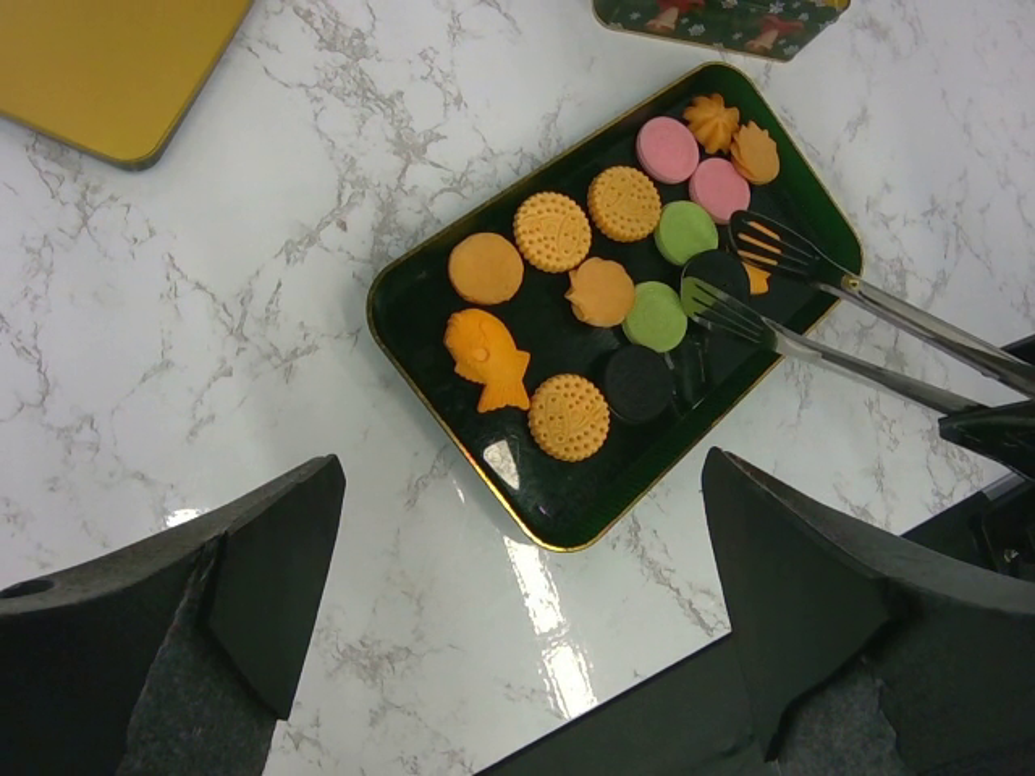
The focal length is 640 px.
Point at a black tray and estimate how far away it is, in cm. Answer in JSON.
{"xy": [558, 505], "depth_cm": 35.6}
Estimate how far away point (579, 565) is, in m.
0.36
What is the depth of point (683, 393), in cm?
39.4
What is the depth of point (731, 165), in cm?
42.2
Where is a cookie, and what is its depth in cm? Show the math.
Location: (600, 291)
Opposite edges: (595, 326), (606, 261)
Size in the image = √((606 − 595)² + (326 − 261)²) = 66 px
True size ≈ 4.0 cm
Depth = focal length × true size ÷ size in the image = 640 × 4.0 ÷ 66 = 38.8 cm
